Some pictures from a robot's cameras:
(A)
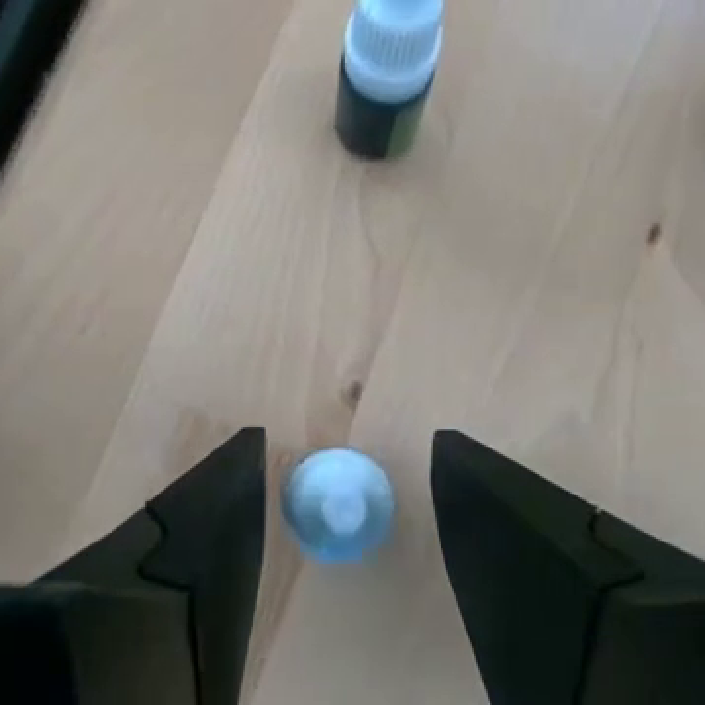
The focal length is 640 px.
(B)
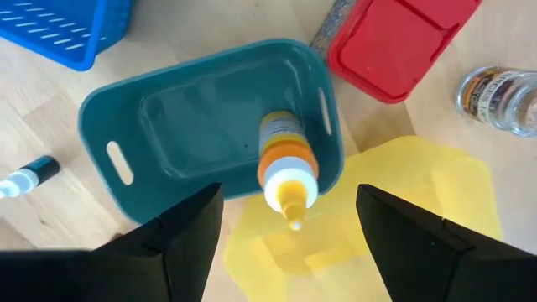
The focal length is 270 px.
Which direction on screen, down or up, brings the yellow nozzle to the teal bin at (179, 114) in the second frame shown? up
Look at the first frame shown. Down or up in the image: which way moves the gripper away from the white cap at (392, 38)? down
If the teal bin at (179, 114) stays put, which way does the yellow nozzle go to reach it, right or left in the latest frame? left
